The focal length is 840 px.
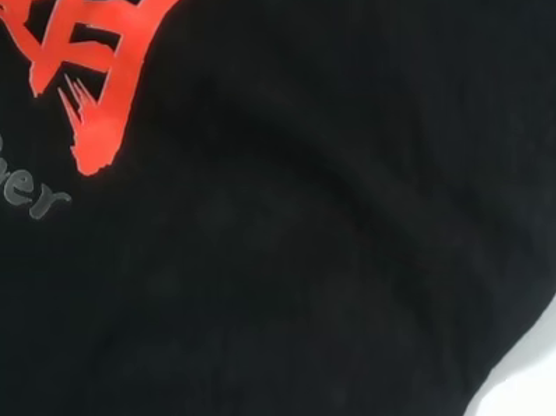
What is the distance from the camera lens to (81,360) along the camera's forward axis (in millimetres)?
219

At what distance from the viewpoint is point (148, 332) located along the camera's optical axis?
21.7 cm

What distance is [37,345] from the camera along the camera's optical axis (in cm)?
22.0

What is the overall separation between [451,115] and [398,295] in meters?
0.045

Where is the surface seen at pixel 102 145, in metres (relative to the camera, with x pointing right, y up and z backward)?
(-0.045, 0.016, -0.213)

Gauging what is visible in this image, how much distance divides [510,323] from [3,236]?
0.130m

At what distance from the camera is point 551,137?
20.1cm

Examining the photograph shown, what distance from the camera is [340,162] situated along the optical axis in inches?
8.16

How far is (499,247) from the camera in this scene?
0.205 m

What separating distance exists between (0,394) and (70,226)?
50mm

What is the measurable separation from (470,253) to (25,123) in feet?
0.382

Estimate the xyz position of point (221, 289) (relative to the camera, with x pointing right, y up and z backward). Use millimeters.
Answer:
(-14, -21, -213)

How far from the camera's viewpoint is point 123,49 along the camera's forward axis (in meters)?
0.207

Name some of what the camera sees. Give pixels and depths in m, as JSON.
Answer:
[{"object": "shirt", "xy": [291, 238], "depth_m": 0.210}]

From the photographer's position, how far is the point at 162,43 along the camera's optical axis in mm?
207
